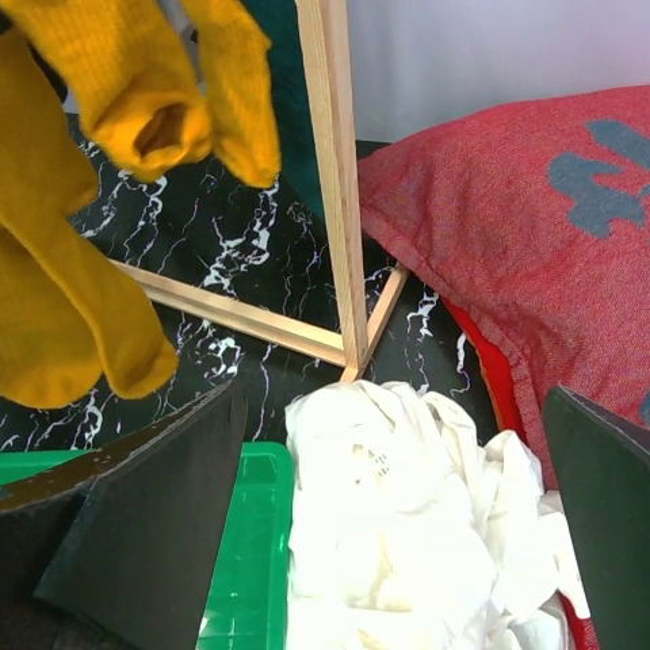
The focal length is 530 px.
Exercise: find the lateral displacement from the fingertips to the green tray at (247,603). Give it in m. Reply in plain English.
The TCP must translate sideways to align with the green tray at (247,603), by 0.108 metres to the left.
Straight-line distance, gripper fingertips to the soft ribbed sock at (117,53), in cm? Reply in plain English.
The soft ribbed sock at (117,53) is located 19.6 centimetres from the end effector's fingertips.
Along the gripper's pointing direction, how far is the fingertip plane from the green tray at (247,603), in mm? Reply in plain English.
Along the tool axis, the green tray at (247,603) sits beyond the tool tip by 16 millimetres.
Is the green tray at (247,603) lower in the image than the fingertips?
Yes.
